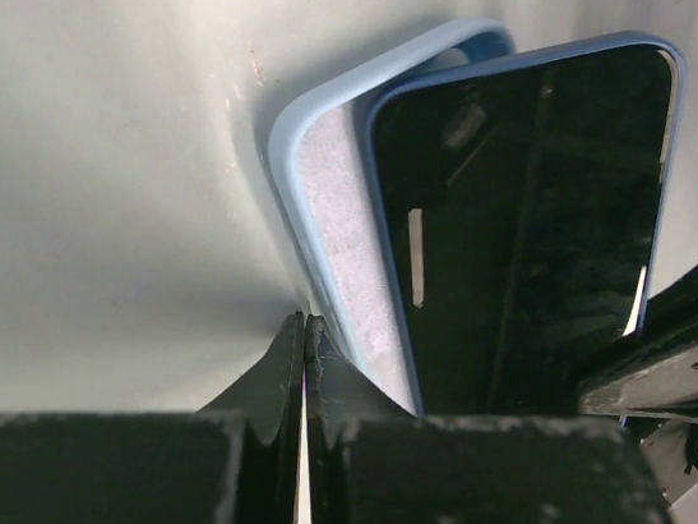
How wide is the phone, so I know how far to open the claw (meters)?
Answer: 0.075
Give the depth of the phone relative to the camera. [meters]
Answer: 0.133
